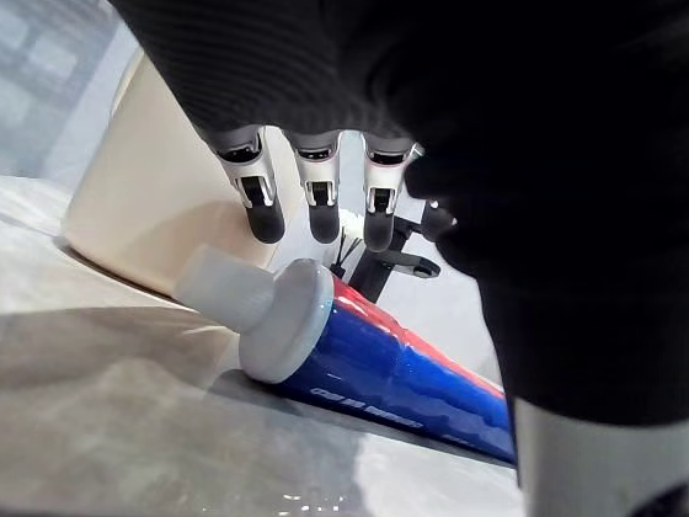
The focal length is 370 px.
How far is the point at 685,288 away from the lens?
0.040 m

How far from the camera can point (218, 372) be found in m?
0.104

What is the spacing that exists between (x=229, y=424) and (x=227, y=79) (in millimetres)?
69

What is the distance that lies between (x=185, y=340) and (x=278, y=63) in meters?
0.084

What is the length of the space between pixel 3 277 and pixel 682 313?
14.4cm

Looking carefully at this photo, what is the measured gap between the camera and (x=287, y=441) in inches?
3.27

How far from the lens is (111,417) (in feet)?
0.220

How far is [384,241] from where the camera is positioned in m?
0.180

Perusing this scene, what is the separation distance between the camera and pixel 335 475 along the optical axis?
78 mm

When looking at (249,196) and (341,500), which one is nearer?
(341,500)

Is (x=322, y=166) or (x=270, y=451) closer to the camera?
(x=270, y=451)

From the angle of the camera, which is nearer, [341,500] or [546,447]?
[546,447]

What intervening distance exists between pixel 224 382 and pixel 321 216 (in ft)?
0.300

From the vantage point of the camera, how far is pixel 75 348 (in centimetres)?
8.3

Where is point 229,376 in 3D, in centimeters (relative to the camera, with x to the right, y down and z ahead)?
(-3.1, 3.2, 10.0)

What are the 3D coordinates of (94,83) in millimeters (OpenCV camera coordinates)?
(-267, -187, 412)

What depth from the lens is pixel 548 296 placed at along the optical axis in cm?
4.6

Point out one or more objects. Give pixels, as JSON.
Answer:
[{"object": "cup", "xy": [153, 208]}]
